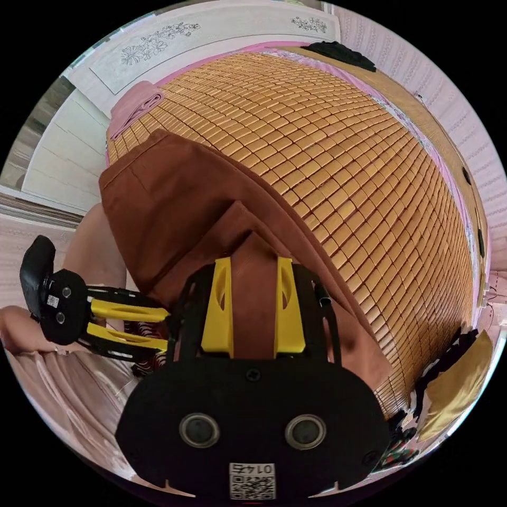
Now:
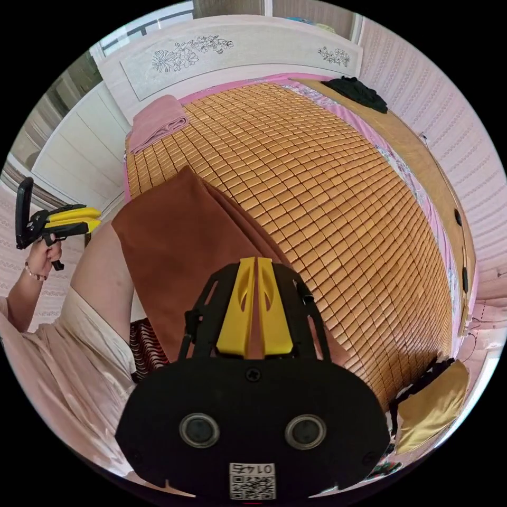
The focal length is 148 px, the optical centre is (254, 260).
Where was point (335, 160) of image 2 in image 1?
[326, 103]
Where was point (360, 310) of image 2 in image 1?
[386, 267]
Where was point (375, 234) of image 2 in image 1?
[388, 174]
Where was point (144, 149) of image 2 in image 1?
[122, 132]
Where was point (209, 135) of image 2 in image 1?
[186, 102]
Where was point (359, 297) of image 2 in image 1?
[384, 250]
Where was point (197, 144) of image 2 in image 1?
[174, 111]
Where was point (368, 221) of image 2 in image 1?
[377, 160]
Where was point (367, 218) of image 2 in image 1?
[375, 157]
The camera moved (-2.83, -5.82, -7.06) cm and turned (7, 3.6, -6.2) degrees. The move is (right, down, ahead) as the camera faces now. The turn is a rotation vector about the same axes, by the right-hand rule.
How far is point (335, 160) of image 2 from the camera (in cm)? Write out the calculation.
Match in image 1: (326, 103)
Lens distortion: too large to triangulate
Depth by eye ~ 36.6 cm
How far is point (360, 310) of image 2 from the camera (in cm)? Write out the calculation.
Match in image 1: (386, 267)
Lens distortion: too large to triangulate
Depth by eye ~ 29.2 cm
